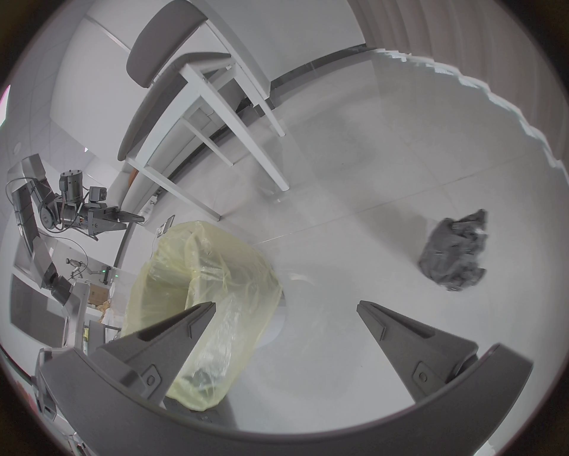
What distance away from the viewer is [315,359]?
0.25 metres

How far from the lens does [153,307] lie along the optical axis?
0.22 metres

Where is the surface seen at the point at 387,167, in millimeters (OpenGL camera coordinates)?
(275, 163, -343)

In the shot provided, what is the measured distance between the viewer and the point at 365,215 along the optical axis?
32.7 cm

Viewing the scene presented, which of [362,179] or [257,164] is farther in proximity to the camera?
[257,164]

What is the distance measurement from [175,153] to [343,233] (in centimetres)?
148.1

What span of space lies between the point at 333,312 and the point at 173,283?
337mm

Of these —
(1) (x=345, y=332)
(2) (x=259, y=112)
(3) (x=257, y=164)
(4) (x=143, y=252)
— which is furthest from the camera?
(4) (x=143, y=252)

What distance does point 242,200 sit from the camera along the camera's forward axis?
601 mm

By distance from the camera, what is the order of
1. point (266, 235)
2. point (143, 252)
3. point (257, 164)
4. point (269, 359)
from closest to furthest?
point (269, 359) → point (266, 235) → point (257, 164) → point (143, 252)

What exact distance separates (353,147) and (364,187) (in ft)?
0.55

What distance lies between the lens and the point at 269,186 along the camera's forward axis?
0.55m

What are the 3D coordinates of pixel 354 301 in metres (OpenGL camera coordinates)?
(0.139, -0.143, -0.267)

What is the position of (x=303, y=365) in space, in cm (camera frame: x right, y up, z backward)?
(4.1, -28.4, -25.2)

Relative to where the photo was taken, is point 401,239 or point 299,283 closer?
point 401,239

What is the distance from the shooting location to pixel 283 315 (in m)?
0.32

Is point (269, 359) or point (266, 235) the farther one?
point (266, 235)

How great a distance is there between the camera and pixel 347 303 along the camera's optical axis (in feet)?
0.89

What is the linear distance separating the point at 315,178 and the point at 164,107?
44.5 centimetres

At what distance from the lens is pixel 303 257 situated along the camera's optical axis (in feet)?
1.20

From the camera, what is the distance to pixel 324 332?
10.50 inches

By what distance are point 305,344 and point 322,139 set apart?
0.63 m

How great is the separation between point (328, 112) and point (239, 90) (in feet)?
3.86
